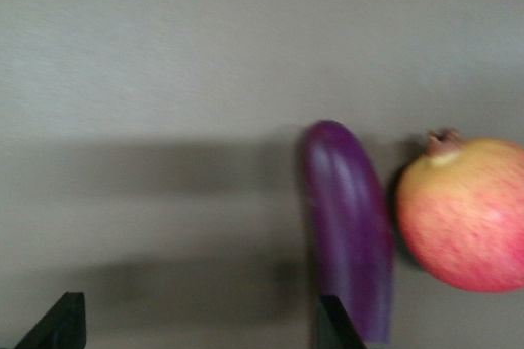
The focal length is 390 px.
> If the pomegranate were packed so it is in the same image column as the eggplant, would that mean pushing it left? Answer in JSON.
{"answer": "yes"}
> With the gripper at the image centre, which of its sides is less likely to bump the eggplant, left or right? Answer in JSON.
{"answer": "left"}
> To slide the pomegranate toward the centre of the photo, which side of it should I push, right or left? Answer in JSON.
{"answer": "right"}
